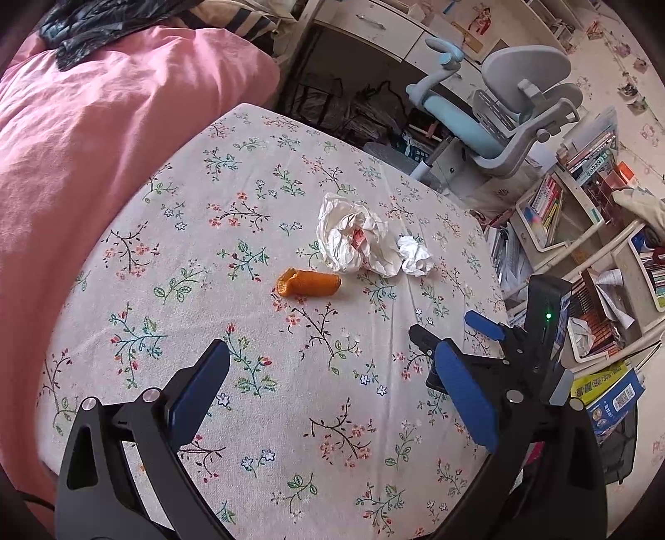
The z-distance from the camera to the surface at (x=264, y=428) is 140 millimeters.
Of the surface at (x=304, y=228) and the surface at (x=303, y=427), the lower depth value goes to the surface at (x=303, y=427).
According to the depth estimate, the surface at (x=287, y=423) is 149 millimeters from the camera.
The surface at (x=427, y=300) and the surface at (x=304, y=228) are 156 millimeters apart.
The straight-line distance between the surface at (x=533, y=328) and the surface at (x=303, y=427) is 177 millimeters.
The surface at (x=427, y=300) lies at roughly 273 millimeters from the camera.
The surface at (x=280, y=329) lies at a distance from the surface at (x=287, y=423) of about 70 millimeters.
